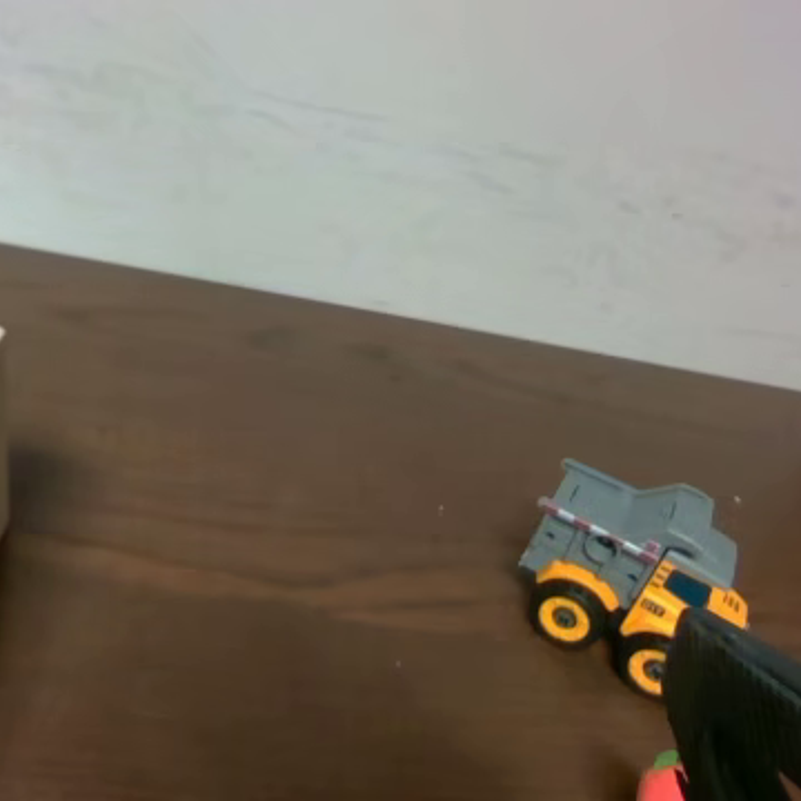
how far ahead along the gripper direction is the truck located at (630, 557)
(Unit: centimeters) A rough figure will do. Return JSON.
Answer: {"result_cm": 18}
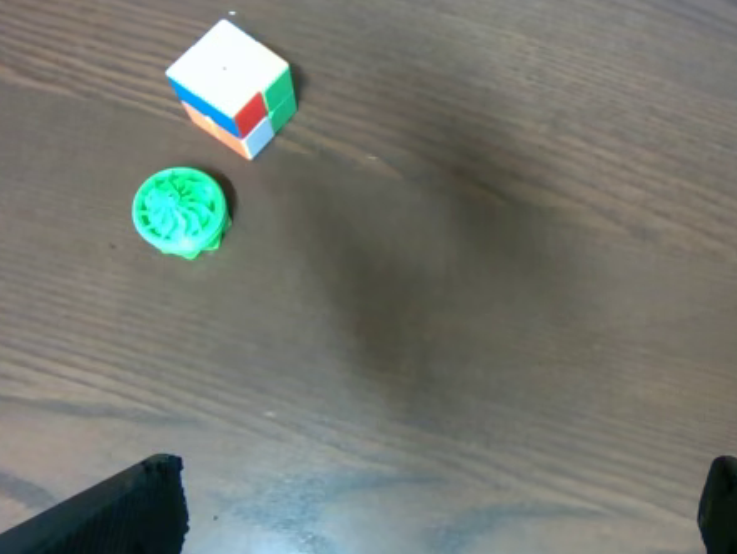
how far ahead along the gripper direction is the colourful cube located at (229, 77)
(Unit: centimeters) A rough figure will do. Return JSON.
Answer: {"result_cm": 26}
